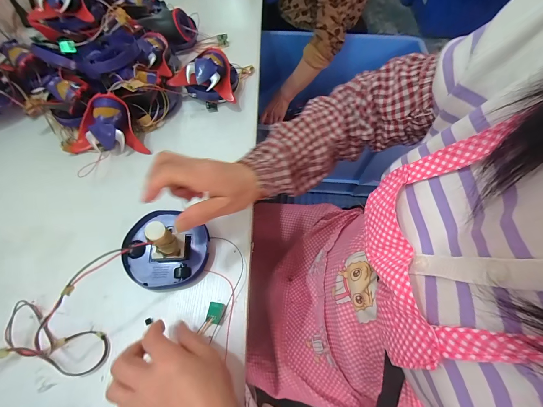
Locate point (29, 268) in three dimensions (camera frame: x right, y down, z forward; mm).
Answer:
(-335, 90, 340)

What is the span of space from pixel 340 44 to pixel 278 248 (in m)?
0.638

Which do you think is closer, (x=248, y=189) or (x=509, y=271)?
(x=509, y=271)

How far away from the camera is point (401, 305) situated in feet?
0.693

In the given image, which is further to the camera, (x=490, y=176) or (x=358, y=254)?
(x=358, y=254)

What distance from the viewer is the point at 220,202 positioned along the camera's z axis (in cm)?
26.5

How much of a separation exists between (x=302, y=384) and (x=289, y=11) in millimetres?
1036

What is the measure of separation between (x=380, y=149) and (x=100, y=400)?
0.472 meters

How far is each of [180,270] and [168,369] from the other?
0.126 meters

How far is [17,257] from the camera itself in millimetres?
346

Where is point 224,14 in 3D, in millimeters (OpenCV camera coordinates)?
(-144, -580, 754)

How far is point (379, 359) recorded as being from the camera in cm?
31.3

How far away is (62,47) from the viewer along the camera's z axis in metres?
0.465

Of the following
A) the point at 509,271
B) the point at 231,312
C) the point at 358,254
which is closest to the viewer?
the point at 509,271

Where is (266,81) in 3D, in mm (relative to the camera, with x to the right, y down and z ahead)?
(-17, -414, 830)

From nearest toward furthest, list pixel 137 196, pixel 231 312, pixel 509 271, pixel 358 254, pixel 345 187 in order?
1. pixel 509 271
2. pixel 231 312
3. pixel 358 254
4. pixel 137 196
5. pixel 345 187

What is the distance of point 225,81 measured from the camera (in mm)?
474

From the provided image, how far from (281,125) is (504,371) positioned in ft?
1.008

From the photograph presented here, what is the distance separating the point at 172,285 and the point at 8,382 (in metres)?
0.204

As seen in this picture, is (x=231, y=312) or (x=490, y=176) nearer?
(x=490, y=176)

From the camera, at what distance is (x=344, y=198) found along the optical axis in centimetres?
82.4

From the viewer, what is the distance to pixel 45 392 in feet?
0.908

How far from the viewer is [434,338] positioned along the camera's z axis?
0.623 ft
